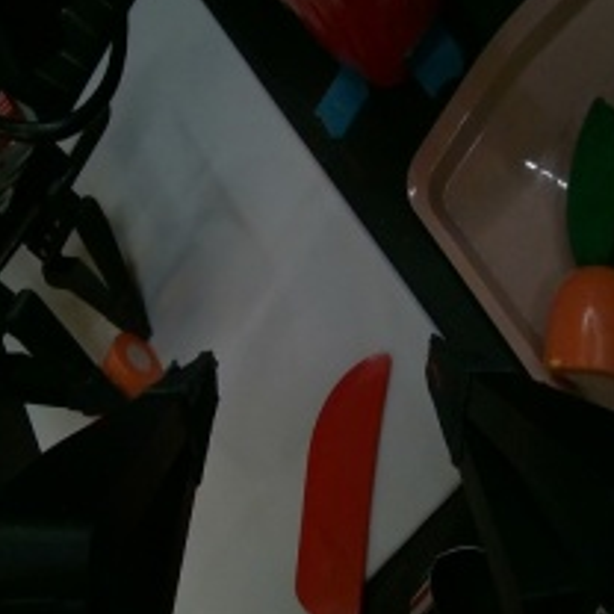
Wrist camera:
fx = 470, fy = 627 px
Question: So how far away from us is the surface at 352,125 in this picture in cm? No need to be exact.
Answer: 32

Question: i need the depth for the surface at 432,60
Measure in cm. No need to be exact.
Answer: 30

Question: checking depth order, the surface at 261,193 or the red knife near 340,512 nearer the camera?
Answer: red knife near 340,512

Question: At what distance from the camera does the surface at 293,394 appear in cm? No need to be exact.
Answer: 31

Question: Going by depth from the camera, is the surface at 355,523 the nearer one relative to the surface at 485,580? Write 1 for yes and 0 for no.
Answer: 0

